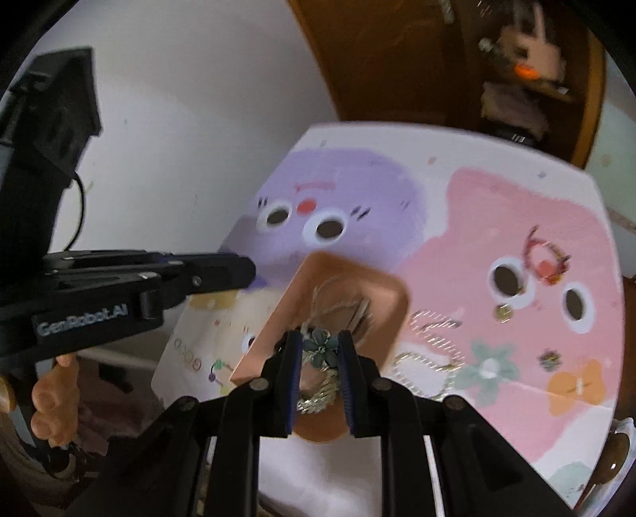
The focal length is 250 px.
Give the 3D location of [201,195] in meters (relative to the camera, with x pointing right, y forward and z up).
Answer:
(-0.439, 0.802, 0.292)

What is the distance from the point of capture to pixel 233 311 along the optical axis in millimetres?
332

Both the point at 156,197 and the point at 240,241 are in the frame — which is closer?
the point at 240,241

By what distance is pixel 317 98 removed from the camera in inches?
46.21

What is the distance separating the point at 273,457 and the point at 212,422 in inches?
8.57

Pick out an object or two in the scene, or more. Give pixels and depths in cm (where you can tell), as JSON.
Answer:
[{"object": "pink tray", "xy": [350, 286], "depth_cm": 28.7}, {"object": "red bracelet", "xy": [545, 261]}, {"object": "teal flower brooch", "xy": [323, 345], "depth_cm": 12.5}, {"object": "mat", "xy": [516, 207], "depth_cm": 25.7}]

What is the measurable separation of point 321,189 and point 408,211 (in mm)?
154

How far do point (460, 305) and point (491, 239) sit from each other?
10.4 cm

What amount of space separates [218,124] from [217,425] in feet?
3.268

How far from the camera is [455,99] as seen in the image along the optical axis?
93.4cm

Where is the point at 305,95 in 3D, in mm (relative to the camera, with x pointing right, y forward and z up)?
(-72, 1094, 996)

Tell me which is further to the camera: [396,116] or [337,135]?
[396,116]

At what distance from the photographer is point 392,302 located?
0.261 metres

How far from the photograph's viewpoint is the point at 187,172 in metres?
0.720

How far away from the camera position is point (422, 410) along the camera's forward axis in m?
0.068

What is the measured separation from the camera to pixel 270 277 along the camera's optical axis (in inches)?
13.34

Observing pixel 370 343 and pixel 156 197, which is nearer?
pixel 370 343

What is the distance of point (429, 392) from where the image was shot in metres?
0.205
